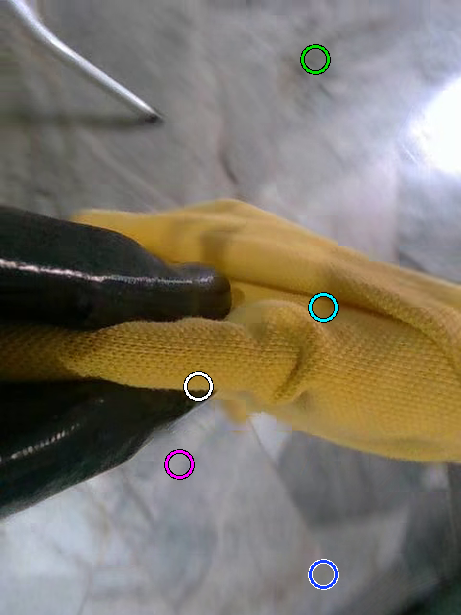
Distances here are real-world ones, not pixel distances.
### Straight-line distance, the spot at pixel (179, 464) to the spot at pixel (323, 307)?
75.2 centimetres

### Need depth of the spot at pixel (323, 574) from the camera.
88.2 centimetres

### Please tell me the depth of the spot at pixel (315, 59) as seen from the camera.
87.6 centimetres

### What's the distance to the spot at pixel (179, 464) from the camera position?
75.9 centimetres

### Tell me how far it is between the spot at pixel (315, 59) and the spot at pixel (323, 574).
117.5 centimetres

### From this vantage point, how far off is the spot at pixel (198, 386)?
6.2 centimetres

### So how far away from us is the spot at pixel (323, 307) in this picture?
8.3 centimetres

